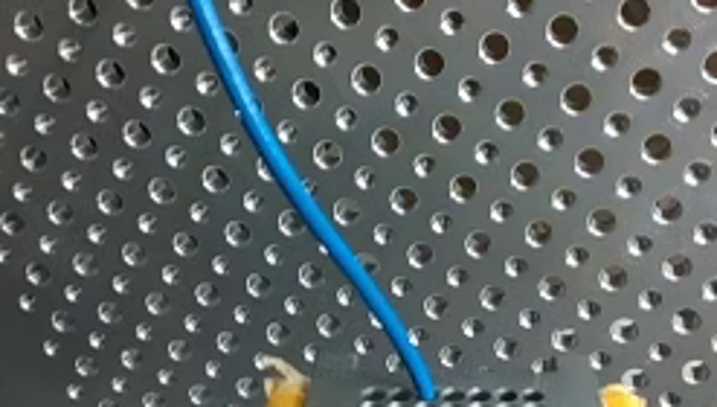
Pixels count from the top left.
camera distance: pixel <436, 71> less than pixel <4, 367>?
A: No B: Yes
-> B
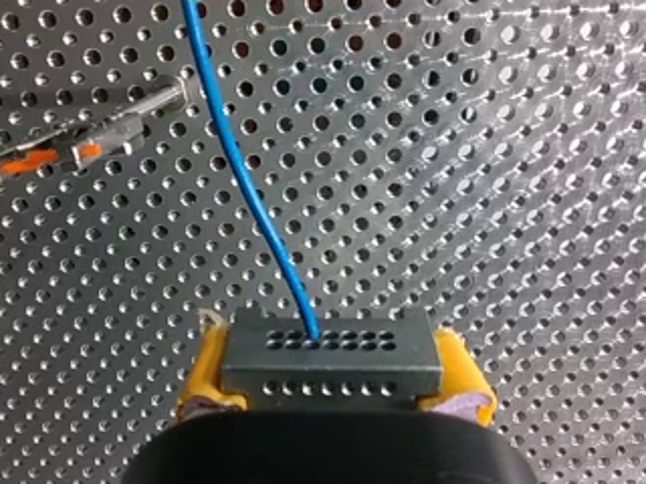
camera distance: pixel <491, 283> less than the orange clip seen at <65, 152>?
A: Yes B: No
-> B
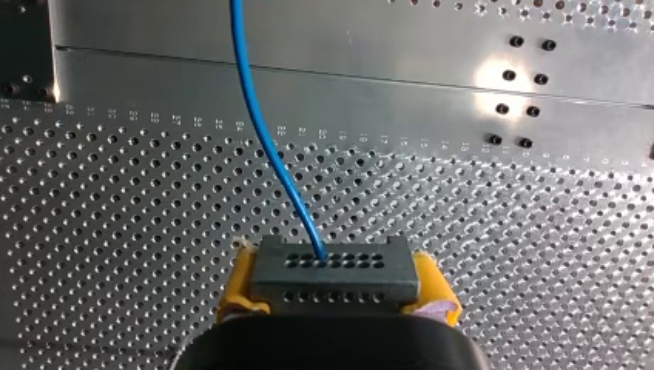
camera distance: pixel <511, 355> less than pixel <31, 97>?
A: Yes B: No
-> B
